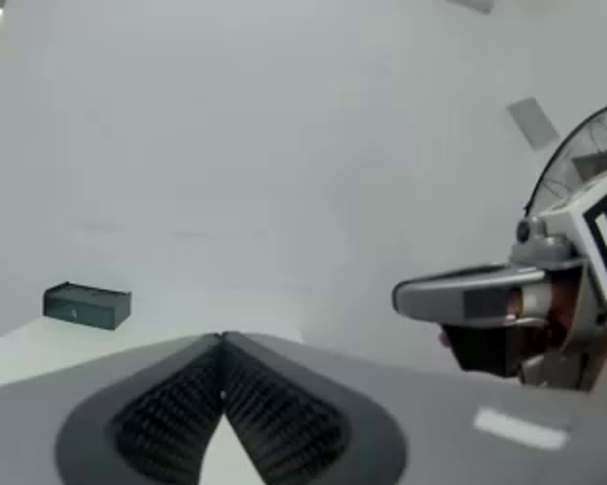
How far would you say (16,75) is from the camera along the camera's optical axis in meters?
0.622

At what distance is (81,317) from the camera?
0.656m

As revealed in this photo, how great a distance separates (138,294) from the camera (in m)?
0.821

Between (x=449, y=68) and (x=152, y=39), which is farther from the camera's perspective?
(x=449, y=68)

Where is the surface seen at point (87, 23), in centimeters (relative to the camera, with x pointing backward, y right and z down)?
(-68.3, -76.6, -82.7)

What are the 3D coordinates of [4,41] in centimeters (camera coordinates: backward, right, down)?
(-58.1, -117.7, -82.3)

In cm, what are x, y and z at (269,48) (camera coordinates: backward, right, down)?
(-86.4, -8.5, -66.2)

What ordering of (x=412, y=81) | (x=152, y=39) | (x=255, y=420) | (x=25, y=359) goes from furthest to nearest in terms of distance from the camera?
1. (x=412, y=81)
2. (x=152, y=39)
3. (x=25, y=359)
4. (x=255, y=420)

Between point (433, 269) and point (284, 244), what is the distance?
1.789 feet

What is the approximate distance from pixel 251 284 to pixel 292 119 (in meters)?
0.548

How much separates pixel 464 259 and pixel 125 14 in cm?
156.3

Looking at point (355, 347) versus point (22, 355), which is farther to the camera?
point (355, 347)

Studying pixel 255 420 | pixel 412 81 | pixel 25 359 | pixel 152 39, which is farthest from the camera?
pixel 412 81

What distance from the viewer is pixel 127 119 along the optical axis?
2.511 feet

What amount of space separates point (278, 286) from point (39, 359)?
68.3cm

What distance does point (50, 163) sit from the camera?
2.316 feet

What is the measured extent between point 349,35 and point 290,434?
119.1 cm

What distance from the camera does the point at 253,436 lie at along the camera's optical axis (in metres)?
0.088

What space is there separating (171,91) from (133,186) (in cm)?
35.2

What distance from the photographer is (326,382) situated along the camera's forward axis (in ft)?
0.242

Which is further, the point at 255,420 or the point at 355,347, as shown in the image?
the point at 355,347

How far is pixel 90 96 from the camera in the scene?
72.2 cm

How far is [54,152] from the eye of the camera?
2.316 ft
